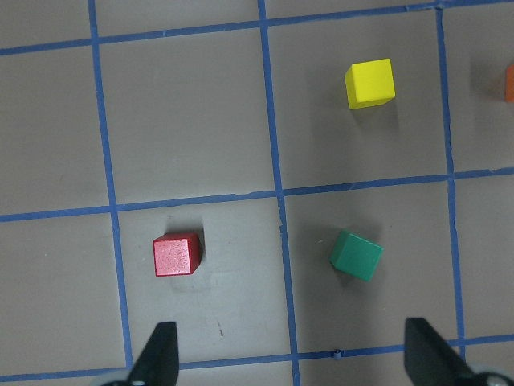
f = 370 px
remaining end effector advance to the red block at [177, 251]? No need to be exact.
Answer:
32 cm.
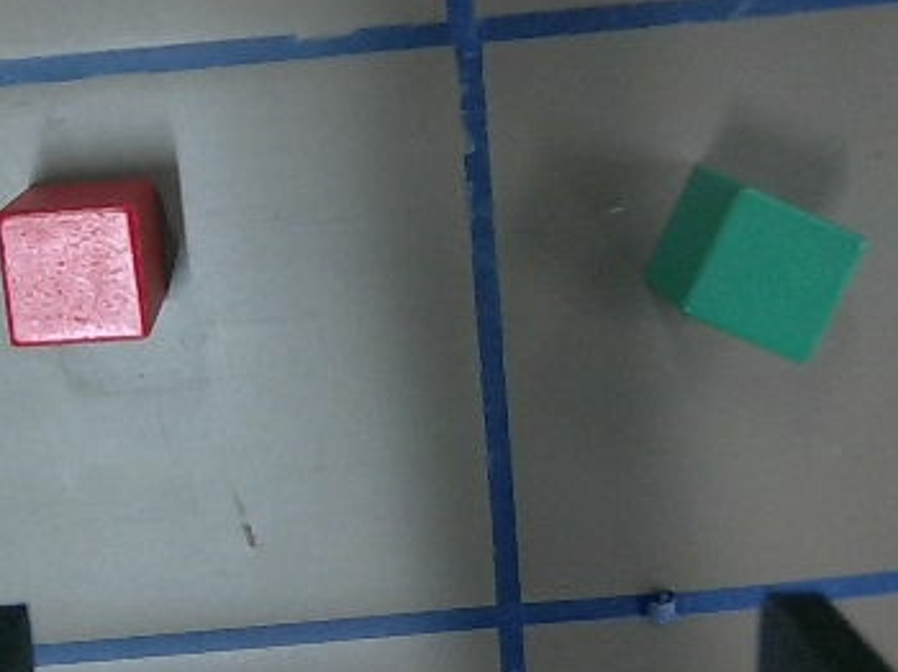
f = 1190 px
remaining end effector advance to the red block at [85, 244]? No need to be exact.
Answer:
25 cm.
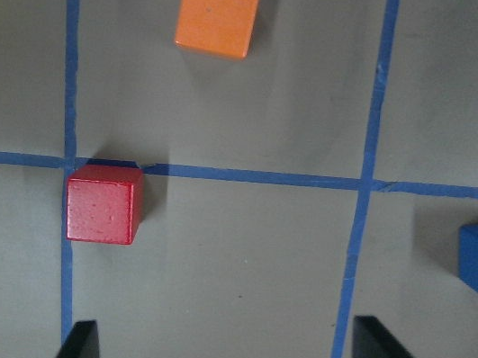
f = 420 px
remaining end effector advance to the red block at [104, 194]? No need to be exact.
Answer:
14 cm.
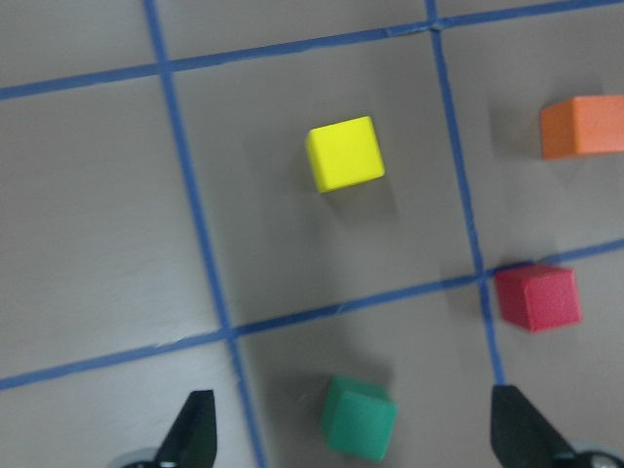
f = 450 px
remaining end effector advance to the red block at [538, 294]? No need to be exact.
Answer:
22 cm.
